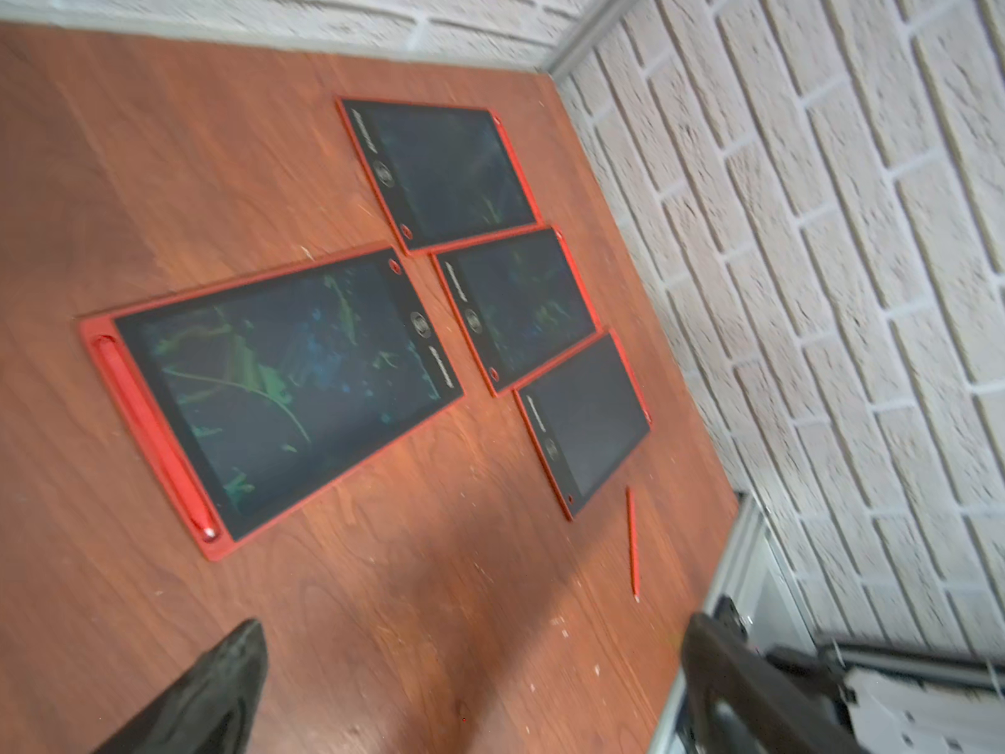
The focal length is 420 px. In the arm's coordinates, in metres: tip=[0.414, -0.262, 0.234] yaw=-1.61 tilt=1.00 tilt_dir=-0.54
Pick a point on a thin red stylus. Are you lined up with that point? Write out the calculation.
Thin red stylus: at (632, 543)
Where the gripper would land if lowered straight down: (270, 583)
Gap right in the picture ≈ 0.378 m
Gap up in the picture ≈ 0.025 m
Picture right, in the arm's axes = (cos(yaw), sin(yaw)) = (cos(-1.61), sin(-1.61)) = (-0.039, -0.999)
Picture up, in the arm's axes = (-sin(yaw), cos(yaw)) = (0.999, -0.039)
Move = gap right × picture right + gap up × picture up = 0.378 × (-0.039, -0.999) + 0.025 × (0.999, -0.039) = (0.010, -0.379) m
Target = tip + move = (0.414, -0.262) + (0.010, -0.379) = (0.424, -0.641) m
Distance to move = √(0.010² + (-0.379)²) = 0.379 m
Lined up (within 0.02 m)? 0.379 ≥ 0.02, so no
